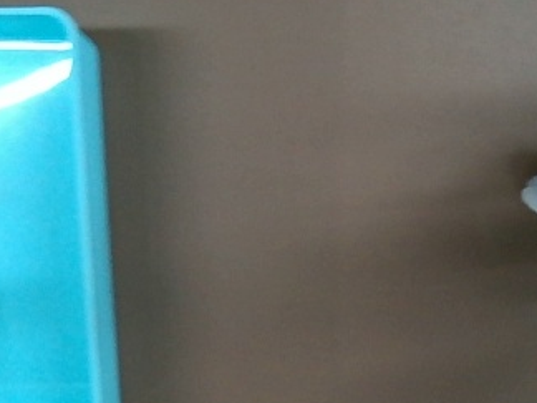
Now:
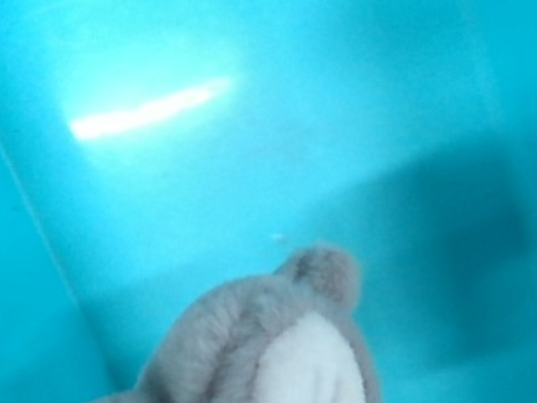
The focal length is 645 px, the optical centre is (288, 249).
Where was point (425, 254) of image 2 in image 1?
[45, 284]
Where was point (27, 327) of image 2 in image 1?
out of view
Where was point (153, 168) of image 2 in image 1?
out of view
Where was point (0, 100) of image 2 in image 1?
out of view
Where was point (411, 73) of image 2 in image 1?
[59, 177]
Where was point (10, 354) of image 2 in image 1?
out of view
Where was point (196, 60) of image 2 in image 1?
out of view
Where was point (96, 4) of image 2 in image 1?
out of view
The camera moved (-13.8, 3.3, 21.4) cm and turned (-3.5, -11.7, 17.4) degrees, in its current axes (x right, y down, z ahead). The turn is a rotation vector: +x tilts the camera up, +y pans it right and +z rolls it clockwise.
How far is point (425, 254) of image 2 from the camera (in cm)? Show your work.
Same point in image 1: (45, 284)
Lens distortion: small
Corrected for the turn = (45, 284) rotated by (3.5, 11.7, -17.4) degrees = (200, 292)
Disparity in x = 200 - 425 = -225 px
Pixels from centre = 200 - 288 = -88 px
Depth = (focal length * move right - pixels from centre * move ahead) / disparity = (645 * (-13.8) - (-88) * 21.4) / (-225) = (-8901 - (-1883.2)) / (-225) = -7017.8 / (-225) = 31.2 cm
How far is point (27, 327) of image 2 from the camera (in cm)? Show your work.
Same point in image 1: out of view, so can't triangulate
Depth by eye: about 27.8 cm
